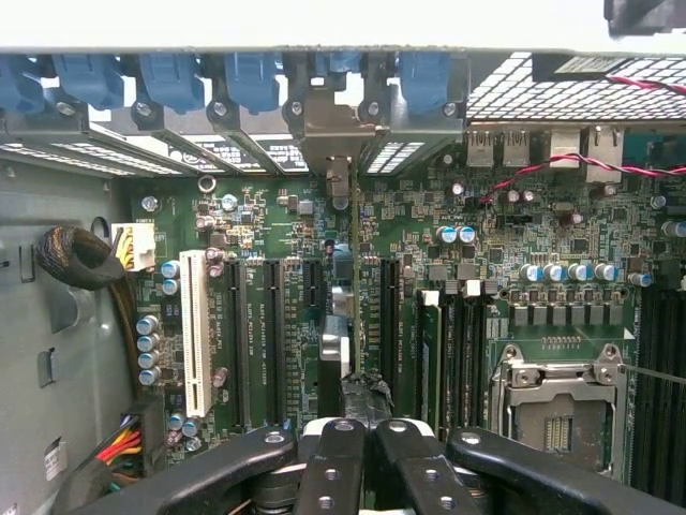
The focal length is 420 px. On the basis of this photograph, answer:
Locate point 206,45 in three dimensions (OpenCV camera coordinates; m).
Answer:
(-0.023, -0.037, 0.071)

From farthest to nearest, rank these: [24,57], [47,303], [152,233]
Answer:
[152,233] > [47,303] > [24,57]

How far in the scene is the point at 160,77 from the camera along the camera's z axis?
0.097 meters

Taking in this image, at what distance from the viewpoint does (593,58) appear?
0.246 ft

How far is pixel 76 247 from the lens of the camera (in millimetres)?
171

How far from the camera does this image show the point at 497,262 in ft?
0.741

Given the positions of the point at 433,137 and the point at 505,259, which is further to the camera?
the point at 505,259

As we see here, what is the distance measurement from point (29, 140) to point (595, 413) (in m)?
0.283

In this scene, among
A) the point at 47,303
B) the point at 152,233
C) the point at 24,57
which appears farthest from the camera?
the point at 152,233

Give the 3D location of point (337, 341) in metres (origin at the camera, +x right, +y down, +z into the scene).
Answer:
(-0.002, 0.031, 0.163)

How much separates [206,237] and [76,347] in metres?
0.078

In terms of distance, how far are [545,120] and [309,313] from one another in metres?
0.146

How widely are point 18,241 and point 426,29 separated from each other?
0.159m

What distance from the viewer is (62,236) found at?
164mm

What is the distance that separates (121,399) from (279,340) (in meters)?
0.088

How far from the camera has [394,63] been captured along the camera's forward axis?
10.7cm

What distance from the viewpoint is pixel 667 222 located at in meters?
0.226

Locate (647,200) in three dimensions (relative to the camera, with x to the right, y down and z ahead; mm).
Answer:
(165, -34, 225)

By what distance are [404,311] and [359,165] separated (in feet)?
0.278

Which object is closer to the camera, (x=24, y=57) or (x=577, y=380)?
(x=24, y=57)

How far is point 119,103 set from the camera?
10.7 centimetres

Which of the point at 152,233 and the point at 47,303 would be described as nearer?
the point at 47,303

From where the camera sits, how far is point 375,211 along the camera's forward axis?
0.223 m
